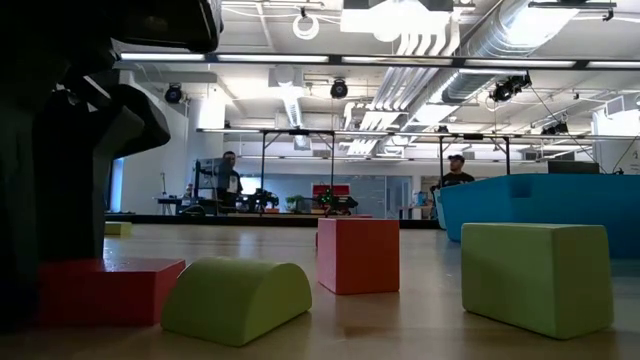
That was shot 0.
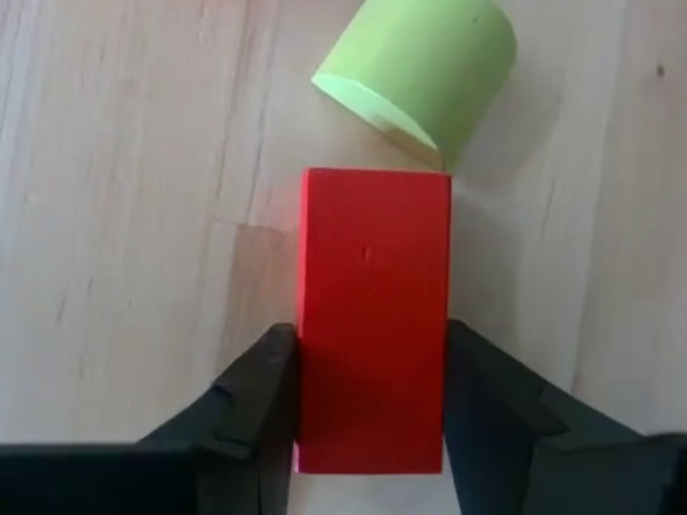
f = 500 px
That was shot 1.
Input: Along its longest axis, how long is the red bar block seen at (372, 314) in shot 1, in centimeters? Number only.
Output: 5.6
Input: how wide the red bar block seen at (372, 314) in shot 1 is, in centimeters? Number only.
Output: 2.8
